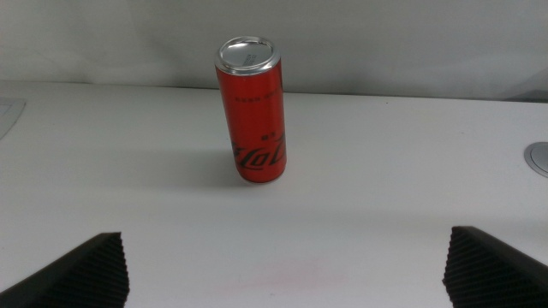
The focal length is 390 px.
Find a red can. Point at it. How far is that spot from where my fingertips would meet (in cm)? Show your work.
Where the fingertips would meet: at (292, 260), depth ≈ 11.9 cm
Red can: at (248, 63), depth ≈ 32.2 cm
Ahead = object depth - fingertip depth = 32.2 - 11.9 = 20.3 cm
Right of the fingertips ≈ -2.4 cm
Down from the fingertips ≈ -10.9 cm
Distance = sqrt(ahead^2 + right^2 + down^2) = sqrt(20.3^2 + (-2.4)^2 + (-10.9)^2) = 23.2 cm
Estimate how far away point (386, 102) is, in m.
0.505
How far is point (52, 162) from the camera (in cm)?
46.2
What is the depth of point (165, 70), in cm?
54.9
